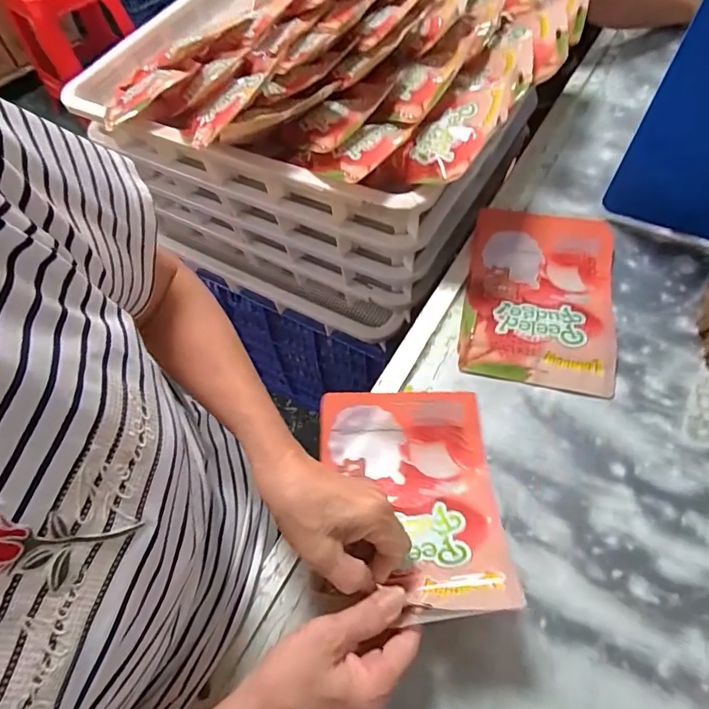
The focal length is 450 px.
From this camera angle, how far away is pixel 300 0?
0.69 meters

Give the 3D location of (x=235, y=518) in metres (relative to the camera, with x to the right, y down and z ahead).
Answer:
(-0.102, 0.140, 0.384)

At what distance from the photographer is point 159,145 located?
0.66 meters

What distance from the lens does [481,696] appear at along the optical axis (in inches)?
13.32

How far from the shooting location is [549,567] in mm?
377

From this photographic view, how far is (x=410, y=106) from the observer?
54.3 cm

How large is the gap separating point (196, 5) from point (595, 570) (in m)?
1.08

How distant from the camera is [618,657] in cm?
34.4

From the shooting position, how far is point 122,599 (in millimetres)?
244

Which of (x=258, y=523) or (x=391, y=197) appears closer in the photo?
(x=258, y=523)

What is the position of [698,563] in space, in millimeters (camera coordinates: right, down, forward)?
(284, 172, 369)

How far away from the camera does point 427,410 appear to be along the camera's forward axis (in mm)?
448

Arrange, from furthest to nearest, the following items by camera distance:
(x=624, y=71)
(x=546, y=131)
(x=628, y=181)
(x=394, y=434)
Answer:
(x=624, y=71)
(x=546, y=131)
(x=628, y=181)
(x=394, y=434)

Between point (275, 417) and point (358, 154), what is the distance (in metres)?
0.33

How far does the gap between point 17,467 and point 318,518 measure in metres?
0.17

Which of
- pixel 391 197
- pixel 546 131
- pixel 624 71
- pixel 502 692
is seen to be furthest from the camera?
pixel 624 71

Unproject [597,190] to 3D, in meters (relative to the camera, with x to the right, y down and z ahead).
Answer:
(0.327, -0.221, 0.603)

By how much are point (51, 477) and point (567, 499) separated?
15.43 inches

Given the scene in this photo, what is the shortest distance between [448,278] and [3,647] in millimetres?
489

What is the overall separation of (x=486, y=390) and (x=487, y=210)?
0.814 feet

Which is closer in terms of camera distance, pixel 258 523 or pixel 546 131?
pixel 258 523

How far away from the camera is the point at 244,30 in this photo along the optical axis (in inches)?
26.74

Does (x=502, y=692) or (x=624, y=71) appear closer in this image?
(x=502, y=692)
